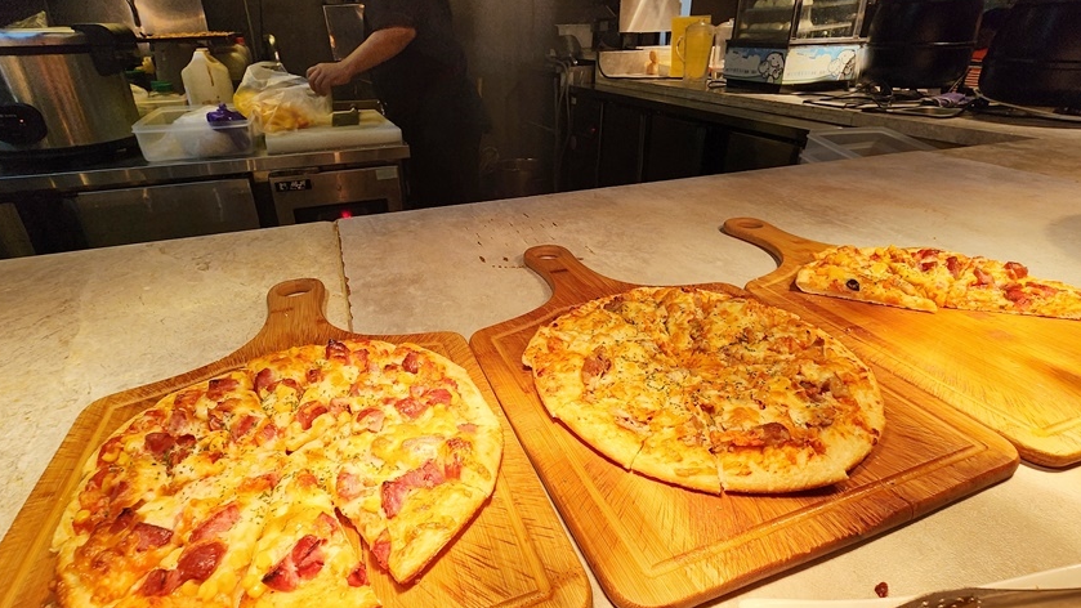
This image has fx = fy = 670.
[request] Measure how far the surface at (x=786, y=470) and the surface at (x=883, y=44) are from each other. A rough figure will do. Answer in a sentence.
[reply] I'd say 127 cm.
[request] Measure the straight-line distance from the wooden cutting board located at (x=722, y=531) to the pepperoni pizza located at (x=276, y=497). A rough figure will do. Answer in a sentence.
[reply] My estimate is 33 cm.
[request] Judge whether the pepperoni pizza located at (x=276, y=497) lies more than 31 cm away from the camera.
[reply] yes
[request] The sliced pizza located at (x=942, y=284) and the plastic bag located at (x=289, y=108): which one is nearer to the camera? Answer in a sentence.
[reply] The sliced pizza is closest.
[request] Please tell me the depth of the wooden cutting board located at (x=722, y=531) as seen from the camera. A rough figure will do. Tell me briefly.
[reply] Roughly 47 cm.
